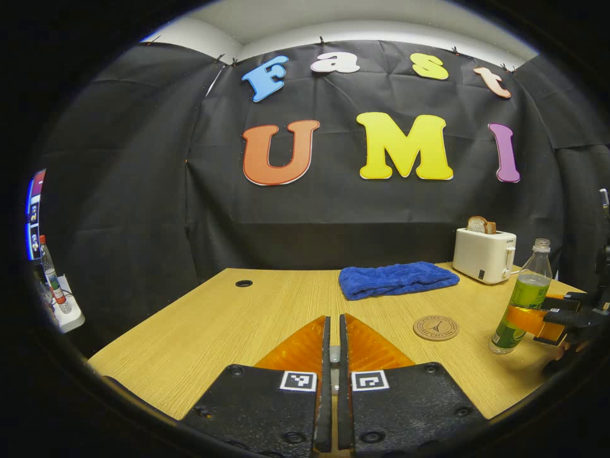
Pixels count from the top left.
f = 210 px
**Need the farther of the white toaster seen at (484, 254) and point (429, 254) from the camera.
1: the white toaster seen at (484, 254)
2: point (429, 254)**
2

**What's the distance from my viewpoint to the round coaster seen at (436, 328)?
1: 10.0 in
2: 18.4 in**
1

**From the camera, how far is point (447, 313)?
1: 3.2 in
2: 7.6 in
3: 5.0 in
4: 11.5 in**
4

**For this image, determine the depth of the folded blue towel seen at (396, 280).
1: 27.4 in
2: 6.4 in
3: 10.3 in
4: 16.8 in**
4

